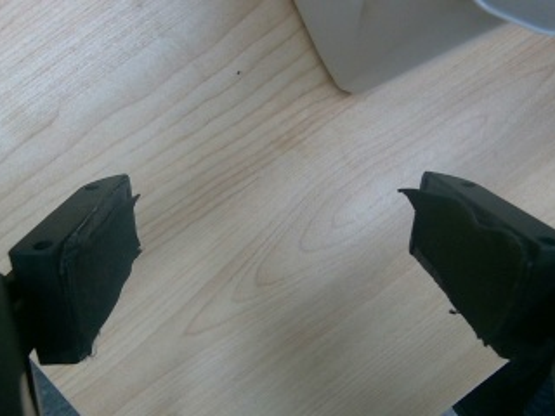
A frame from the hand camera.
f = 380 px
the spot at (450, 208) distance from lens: 9.3 centimeters
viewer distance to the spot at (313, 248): 20.6 centimeters
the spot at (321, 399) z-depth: 21.6 centimeters
